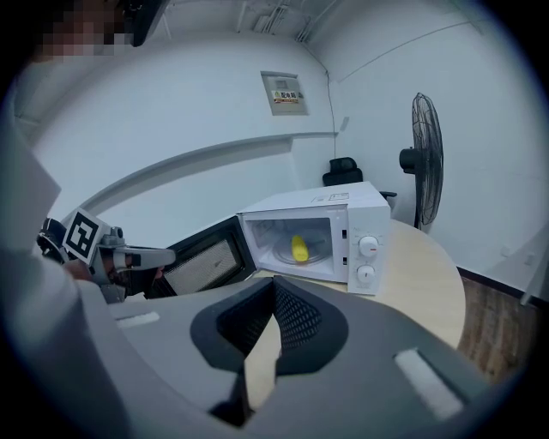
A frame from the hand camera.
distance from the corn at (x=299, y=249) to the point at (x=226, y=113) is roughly 1204 mm
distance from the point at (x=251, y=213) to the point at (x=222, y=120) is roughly 1006 mm
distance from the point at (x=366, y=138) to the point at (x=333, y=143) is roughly 394 mm
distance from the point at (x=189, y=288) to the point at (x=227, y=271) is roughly 138 mm
